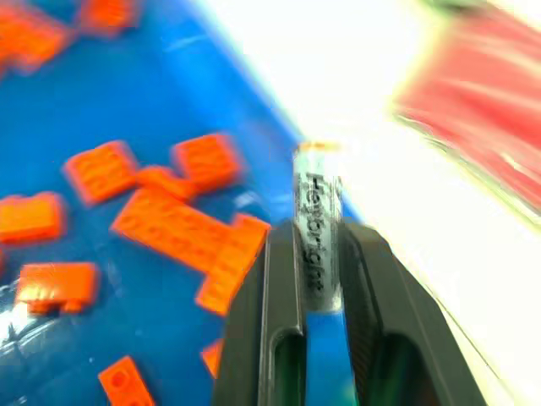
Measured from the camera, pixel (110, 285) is 177 mm away.
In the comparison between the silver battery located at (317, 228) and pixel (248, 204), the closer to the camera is the silver battery located at (317, 228).
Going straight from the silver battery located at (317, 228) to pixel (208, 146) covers 141 mm.
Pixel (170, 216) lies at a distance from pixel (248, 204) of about 49 mm.
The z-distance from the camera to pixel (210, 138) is 219 mm.
